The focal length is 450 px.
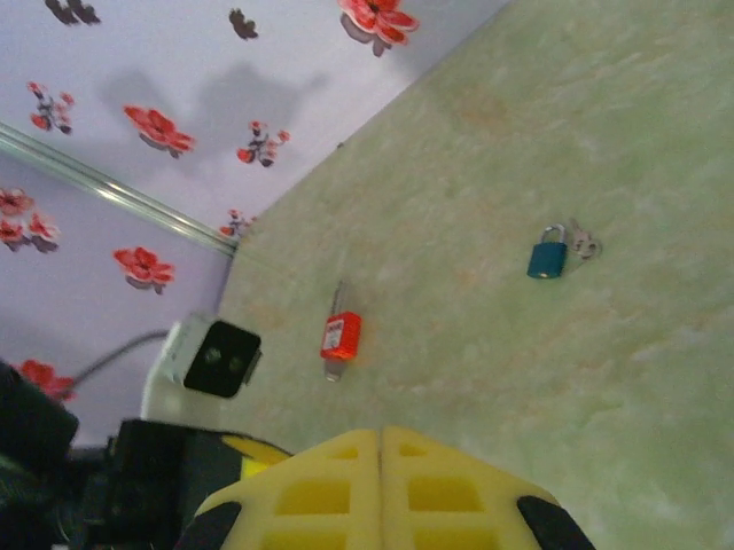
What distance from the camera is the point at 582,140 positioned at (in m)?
0.355

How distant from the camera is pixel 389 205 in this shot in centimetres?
53.9

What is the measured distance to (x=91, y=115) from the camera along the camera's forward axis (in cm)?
73.9

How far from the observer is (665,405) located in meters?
0.236

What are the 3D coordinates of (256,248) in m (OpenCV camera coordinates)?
(-0.216, -0.053, 0.848)

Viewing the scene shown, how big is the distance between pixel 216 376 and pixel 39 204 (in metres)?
0.763

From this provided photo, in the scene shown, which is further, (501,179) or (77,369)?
(77,369)

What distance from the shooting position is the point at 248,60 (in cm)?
62.9

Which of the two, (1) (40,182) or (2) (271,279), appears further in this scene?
(1) (40,182)

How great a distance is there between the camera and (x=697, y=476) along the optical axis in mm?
213

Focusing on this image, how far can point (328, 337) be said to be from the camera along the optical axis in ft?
1.573

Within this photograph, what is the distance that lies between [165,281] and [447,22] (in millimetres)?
699

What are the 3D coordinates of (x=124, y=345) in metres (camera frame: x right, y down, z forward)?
(-0.449, 0.127, 0.810)

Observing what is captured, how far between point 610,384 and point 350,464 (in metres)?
0.241

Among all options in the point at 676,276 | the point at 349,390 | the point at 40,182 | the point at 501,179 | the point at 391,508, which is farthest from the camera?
the point at 40,182

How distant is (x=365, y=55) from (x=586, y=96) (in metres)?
0.336

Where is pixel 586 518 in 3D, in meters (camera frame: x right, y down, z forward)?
(0.118, 0.133, 0.241)

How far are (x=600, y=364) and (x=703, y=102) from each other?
0.187 m

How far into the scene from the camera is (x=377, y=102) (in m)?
0.665

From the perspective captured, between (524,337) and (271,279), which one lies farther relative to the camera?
(271,279)

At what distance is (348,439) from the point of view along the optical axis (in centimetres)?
8.1

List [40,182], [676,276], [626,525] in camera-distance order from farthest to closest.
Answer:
[40,182] > [676,276] > [626,525]

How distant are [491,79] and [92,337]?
2.498 ft
